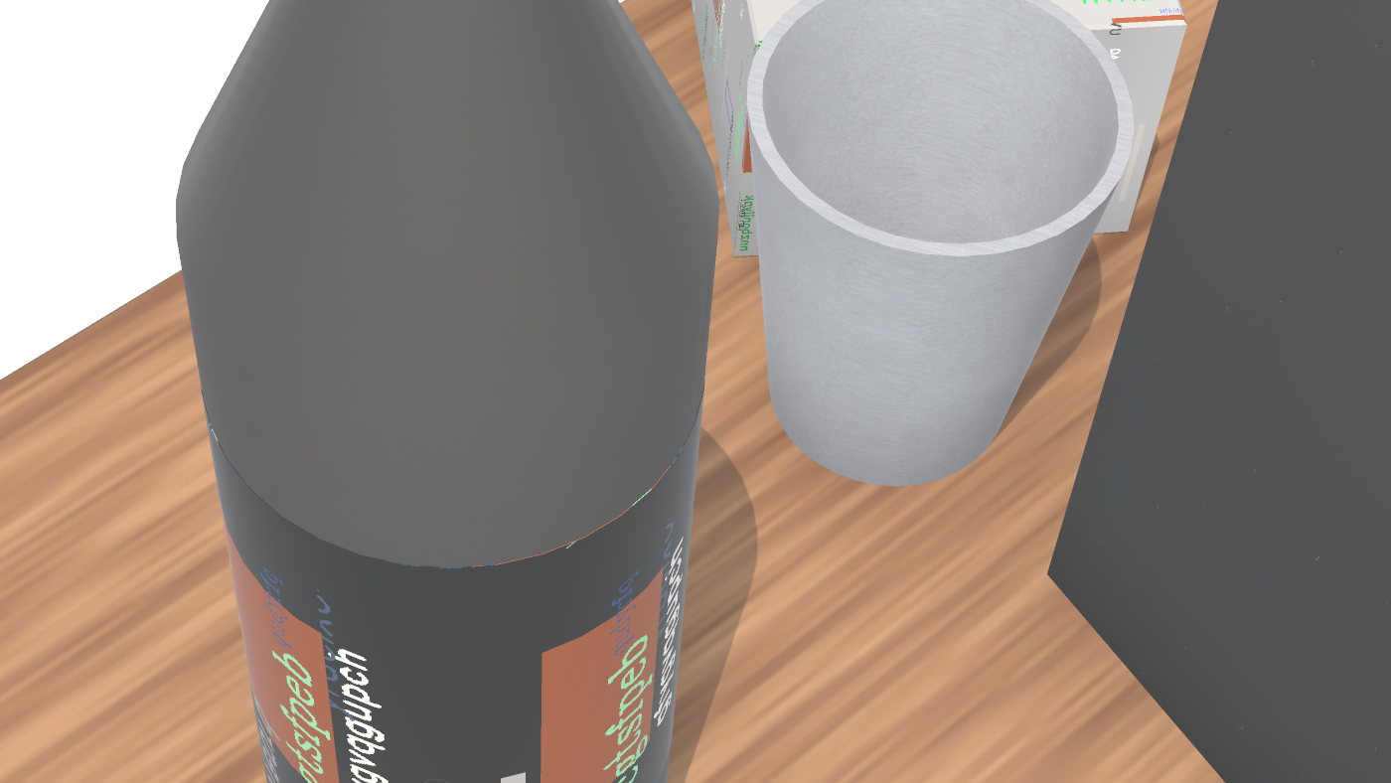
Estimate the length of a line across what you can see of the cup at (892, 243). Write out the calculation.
Actual size: about 6.5 cm
Edges: (758, 243), (1088, 243)
Size in pixels = 1088 - 758 = 330 px
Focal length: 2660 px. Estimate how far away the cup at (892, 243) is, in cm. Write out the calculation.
Distance = focal length * actual size / size in pixels = 2660 * 6.5 / 330 = 52.4 cm
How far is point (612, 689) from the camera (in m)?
0.43
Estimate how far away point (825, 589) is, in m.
0.56
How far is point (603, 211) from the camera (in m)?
0.34
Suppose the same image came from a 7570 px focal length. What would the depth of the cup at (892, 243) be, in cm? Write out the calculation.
Distance = focal length * actual size / size in pixels = 7570 * 6.5 / 330 = 149.1 cm
